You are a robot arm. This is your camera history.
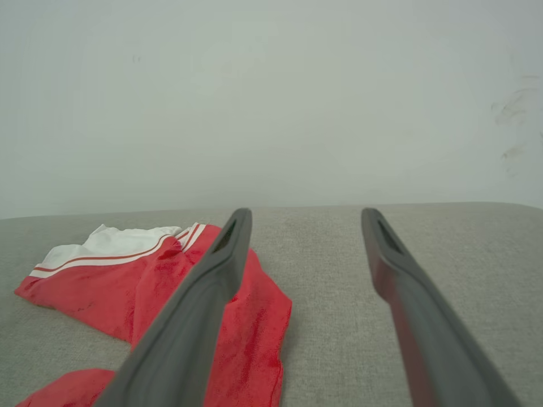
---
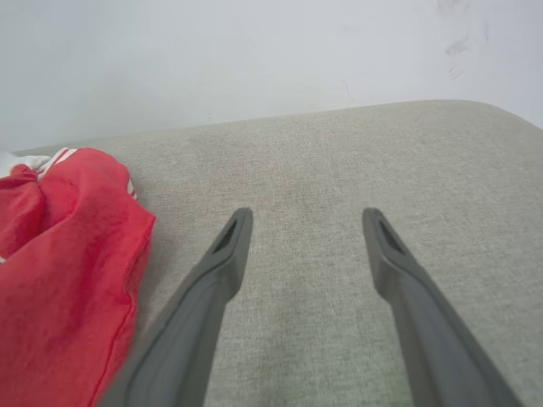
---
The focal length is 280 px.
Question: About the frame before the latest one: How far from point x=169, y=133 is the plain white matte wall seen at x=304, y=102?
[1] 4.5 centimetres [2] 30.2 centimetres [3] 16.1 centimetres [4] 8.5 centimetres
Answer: 2

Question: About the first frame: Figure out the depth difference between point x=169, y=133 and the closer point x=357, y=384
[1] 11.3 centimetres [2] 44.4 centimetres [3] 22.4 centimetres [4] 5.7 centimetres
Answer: 2

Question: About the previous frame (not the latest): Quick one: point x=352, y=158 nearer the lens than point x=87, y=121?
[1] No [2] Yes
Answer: 2

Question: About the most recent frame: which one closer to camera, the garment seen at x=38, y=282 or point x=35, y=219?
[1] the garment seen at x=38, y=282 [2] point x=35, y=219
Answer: 1

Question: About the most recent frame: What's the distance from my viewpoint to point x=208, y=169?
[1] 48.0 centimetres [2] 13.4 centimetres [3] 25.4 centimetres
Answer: 3

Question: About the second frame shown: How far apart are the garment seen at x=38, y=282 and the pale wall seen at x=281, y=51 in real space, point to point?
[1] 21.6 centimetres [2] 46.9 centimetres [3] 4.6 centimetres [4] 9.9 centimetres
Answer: 2

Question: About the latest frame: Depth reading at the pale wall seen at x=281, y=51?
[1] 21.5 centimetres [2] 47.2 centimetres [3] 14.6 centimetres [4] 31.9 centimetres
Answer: 2

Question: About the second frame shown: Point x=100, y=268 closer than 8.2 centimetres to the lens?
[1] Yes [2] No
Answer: 2

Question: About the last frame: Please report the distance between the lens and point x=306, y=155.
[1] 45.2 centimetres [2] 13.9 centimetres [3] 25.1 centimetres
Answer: 3

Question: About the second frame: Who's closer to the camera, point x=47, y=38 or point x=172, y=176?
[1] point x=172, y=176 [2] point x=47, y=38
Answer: 1

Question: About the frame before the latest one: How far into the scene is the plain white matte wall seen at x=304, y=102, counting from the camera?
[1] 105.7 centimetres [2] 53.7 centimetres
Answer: 2

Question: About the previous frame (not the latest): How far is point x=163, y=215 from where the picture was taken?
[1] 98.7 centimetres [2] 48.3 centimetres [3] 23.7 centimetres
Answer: 2

